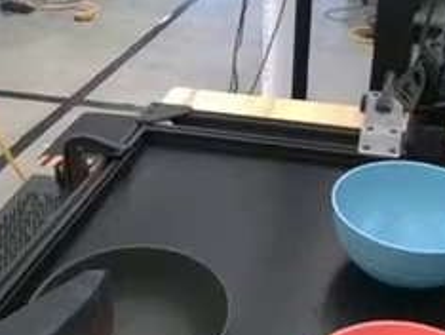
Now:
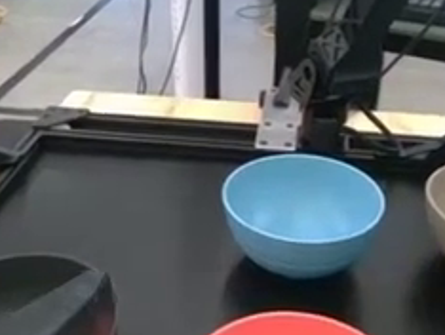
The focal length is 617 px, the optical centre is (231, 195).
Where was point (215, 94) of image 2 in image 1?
[303, 95]
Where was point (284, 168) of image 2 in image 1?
[393, 175]
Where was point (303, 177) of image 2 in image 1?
[413, 186]
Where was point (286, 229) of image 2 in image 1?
[395, 237]
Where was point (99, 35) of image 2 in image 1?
[188, 33]
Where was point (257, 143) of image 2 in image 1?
[360, 148]
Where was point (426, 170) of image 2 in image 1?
out of view
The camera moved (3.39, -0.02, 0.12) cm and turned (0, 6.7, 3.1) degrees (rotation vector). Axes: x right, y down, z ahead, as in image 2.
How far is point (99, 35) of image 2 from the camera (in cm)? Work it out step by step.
In image 1: (188, 33)
Lens distortion: small
Without the rotation = (188, 33) rotated by (0, -6.7, -3.1) degrees = (106, 35)
Parallax in x = 106 - 99 = 7 px, too small to triangulate
Depth by eye ≈ 386.1 cm
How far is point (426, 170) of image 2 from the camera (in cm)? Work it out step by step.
In image 1: out of view, so can't triangulate
Depth by eye ≈ 76.2 cm
